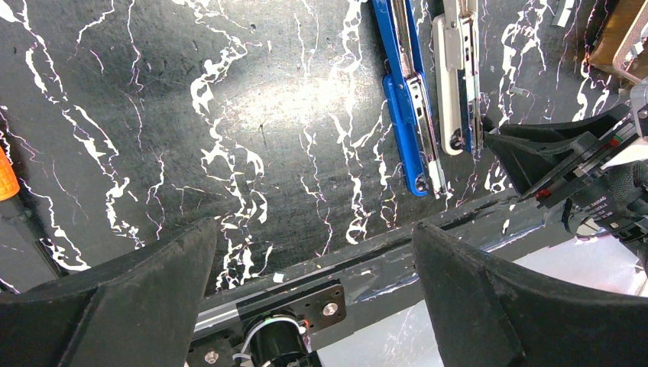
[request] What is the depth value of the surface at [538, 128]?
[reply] The camera is 34.8 cm from the surface at [538, 128].
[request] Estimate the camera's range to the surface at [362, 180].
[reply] Estimated at 35.9 cm.
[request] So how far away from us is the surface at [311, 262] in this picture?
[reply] Estimated at 38.8 cm.
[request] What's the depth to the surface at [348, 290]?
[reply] 43.2 cm, roughly.
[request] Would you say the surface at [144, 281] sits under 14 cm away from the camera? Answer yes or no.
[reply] yes
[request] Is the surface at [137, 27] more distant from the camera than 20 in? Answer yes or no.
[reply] no
